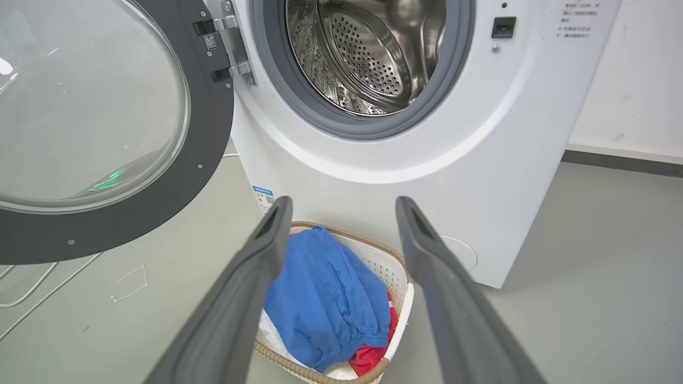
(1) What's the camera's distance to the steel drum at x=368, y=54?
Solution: 74.5 cm
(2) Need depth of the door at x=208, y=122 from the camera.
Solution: 46.4 cm
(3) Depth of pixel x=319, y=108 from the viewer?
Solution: 49.9 cm
